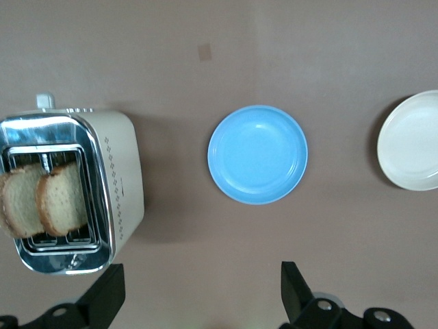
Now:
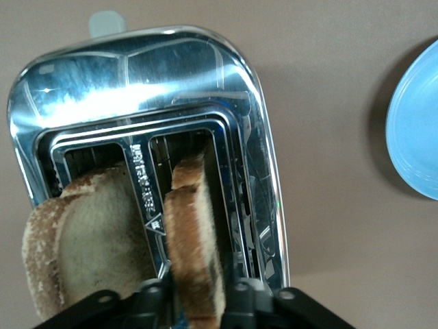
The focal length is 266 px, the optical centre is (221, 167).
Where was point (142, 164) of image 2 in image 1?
[47, 163]
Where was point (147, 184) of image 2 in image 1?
[48, 171]
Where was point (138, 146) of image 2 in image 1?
[45, 155]
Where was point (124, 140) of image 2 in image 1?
[40, 152]
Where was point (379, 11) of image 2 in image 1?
[208, 93]
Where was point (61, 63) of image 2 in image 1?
[15, 119]
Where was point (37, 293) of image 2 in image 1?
out of view
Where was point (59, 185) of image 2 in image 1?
[10, 168]
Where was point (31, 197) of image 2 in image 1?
out of view
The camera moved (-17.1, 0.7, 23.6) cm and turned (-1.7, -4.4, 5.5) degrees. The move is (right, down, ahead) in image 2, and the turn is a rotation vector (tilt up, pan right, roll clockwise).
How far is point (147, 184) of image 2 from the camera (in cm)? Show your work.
Match in image 1: (48, 171)
Lens distortion: small
Without the rotation = (48, 171) rotated by (1.7, 4.4, -5.5) degrees = (77, 178)
Parallax in x = 77 - 147 = -70 px
Pixels from centre = 77 - 221 = -144 px
Depth = (focal length × move right - pixels from centre × move ahead) / parallax = (266 × (-17.1) - (-144) × 23.6) / (-70) = (-4548.6 - (-3398.4)) / (-70) = -1150.2 / (-70) = 16.4 cm
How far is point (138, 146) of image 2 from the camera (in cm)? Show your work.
Match in image 1: (45, 155)
Lens distortion: small
Without the rotation = (45, 155) rotated by (1.7, 4.4, -5.5) degrees = (72, 163)
Parallax in x = 72 - 138 = -66 px
Pixels from centre = 72 - 221 = -149 px
Depth = (focal length × move right - pixels from centre × move ahead) / parallax = (266 × (-17.1) - (-149) × 23.6) / (-66) = (-4548.6 - (-3516.4)) / (-66) = -1032.2 / (-66) = 15.6 cm
